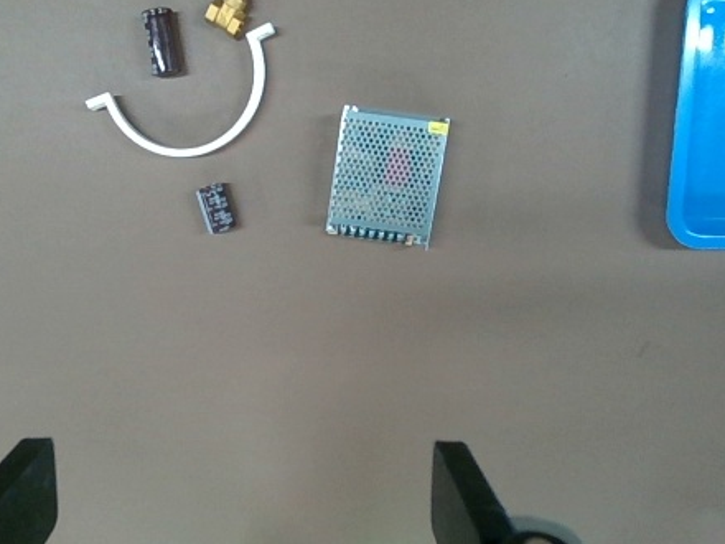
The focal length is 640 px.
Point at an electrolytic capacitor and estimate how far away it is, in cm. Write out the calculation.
Position in the image: (159, 20)
Opposite edges: (157, 9), (169, 75)
Size in pixels = sqrt((169 - 157)**2 + (75 - 9)**2) = 67 px
True size ~ 6.3 cm
Distance from the camera = focal length * true size / size in pixels = 640 * 6.3 / 67 = 60.2 cm
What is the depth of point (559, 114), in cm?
63.1
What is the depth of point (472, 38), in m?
0.622
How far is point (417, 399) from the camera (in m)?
0.689
